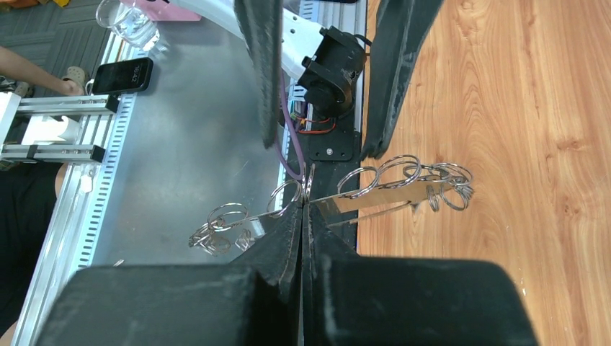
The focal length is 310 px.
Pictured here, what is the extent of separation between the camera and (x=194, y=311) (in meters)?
0.03

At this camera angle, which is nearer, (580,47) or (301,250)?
(301,250)

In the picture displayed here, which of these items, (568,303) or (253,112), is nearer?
(568,303)

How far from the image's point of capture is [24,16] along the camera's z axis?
2333 mm

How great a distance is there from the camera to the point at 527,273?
390mm

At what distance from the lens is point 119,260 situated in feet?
1.77

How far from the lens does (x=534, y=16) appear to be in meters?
0.49

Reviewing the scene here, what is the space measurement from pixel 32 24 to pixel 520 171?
313.7cm

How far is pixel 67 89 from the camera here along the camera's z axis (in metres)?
1.81

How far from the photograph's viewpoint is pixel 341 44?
1.288ft

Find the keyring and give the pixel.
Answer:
(417,170)

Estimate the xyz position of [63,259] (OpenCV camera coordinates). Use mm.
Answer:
(-446, 164, 570)

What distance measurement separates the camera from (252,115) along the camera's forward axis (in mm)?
560

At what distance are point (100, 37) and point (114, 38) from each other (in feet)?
5.55

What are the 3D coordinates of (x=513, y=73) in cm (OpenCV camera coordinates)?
(32.3, -15.0, 46.9)

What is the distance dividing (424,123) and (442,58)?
0.392 feet

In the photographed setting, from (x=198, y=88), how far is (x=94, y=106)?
0.23m

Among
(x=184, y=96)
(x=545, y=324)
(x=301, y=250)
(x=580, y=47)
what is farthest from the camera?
(x=184, y=96)
